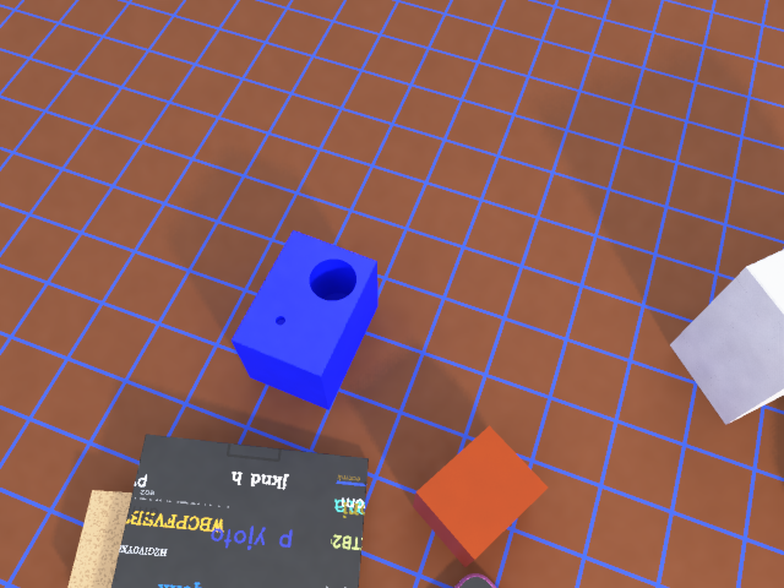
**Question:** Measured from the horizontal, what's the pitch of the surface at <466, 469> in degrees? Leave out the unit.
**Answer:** 0

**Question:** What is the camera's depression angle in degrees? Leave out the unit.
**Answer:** 64

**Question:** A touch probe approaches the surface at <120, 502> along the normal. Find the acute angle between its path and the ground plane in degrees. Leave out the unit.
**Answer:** 90

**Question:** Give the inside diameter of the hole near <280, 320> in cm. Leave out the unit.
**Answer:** 0.6

